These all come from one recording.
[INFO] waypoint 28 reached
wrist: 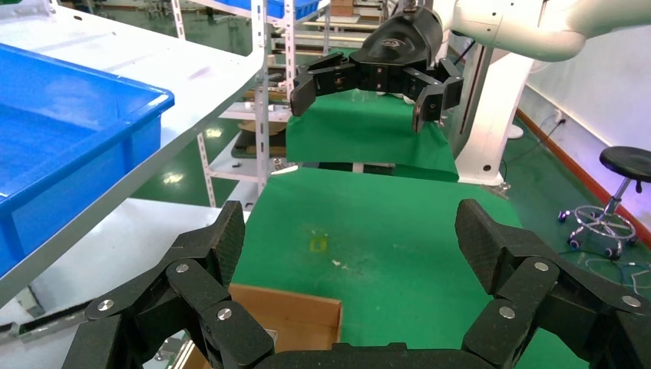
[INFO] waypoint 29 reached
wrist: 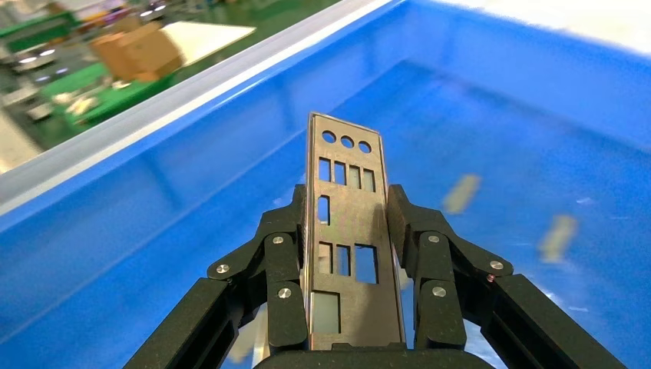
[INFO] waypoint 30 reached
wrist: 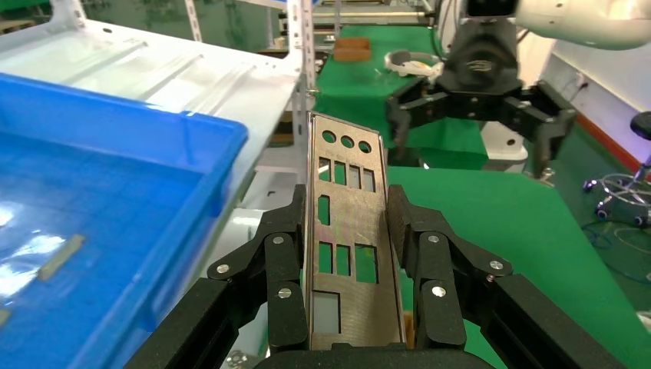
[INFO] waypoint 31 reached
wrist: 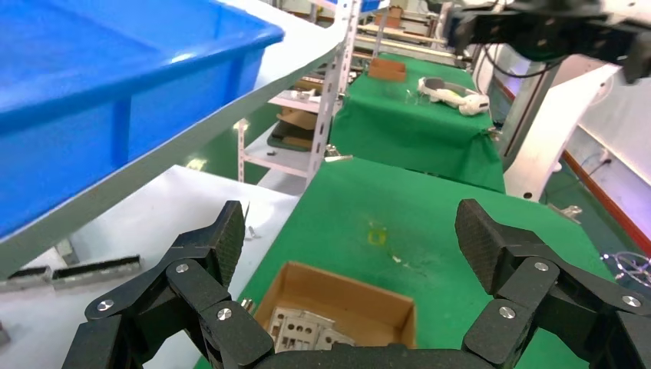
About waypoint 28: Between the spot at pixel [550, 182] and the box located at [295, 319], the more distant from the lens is the spot at pixel [550, 182].
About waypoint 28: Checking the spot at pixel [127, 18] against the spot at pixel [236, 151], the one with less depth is the spot at pixel [236, 151].
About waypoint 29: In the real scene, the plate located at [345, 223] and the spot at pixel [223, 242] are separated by 0.13 m, point to point.
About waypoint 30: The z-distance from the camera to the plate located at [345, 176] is 0.17 m.
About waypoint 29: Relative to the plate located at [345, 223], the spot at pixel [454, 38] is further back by 0.19 m.
